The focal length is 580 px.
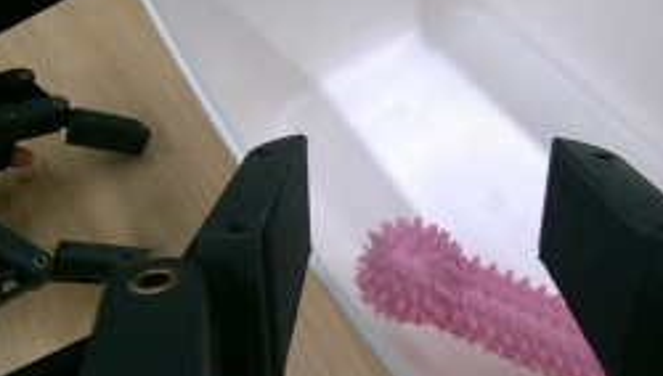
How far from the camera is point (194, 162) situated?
0.33 meters

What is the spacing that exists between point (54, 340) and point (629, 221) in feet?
0.93

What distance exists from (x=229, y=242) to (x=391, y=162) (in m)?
0.22

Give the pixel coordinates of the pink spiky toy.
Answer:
(483, 305)

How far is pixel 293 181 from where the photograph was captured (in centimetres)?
9.5

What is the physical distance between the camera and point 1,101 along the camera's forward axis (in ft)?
0.96

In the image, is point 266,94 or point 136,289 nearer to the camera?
point 136,289

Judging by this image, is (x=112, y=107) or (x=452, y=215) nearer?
(x=452, y=215)

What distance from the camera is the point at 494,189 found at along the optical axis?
0.28 meters

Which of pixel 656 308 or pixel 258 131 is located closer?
pixel 656 308

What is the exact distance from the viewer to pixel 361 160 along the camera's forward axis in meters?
0.30

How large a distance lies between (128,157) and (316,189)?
4.65 inches

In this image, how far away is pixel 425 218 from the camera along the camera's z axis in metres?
0.28

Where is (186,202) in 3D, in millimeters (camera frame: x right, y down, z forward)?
(-76, 7, 315)

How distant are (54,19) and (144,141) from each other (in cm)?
15.6

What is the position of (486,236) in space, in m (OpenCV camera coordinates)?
(0.072, 0.023, 0.265)

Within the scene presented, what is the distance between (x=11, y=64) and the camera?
39.6 centimetres

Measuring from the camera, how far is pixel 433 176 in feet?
0.94
